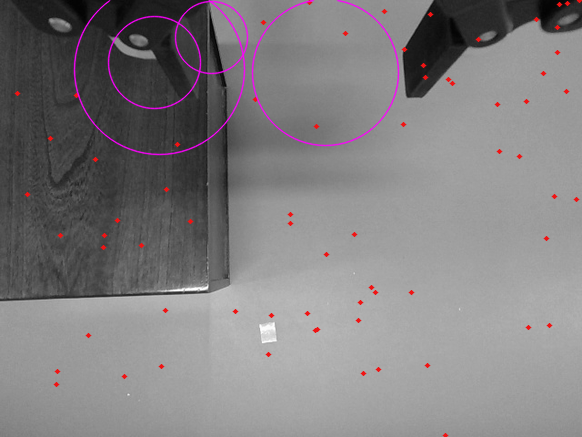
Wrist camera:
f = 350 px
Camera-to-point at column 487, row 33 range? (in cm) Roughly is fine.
10 cm
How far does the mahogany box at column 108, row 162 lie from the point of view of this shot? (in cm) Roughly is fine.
37 cm
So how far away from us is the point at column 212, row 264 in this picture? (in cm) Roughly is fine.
39 cm
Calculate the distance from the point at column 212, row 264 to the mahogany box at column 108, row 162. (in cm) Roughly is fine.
15 cm
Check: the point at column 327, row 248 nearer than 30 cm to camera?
No
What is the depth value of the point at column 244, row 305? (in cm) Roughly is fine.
56 cm
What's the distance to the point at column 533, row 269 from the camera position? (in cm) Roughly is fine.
59 cm
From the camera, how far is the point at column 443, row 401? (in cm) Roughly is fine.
55 cm
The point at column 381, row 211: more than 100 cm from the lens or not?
No
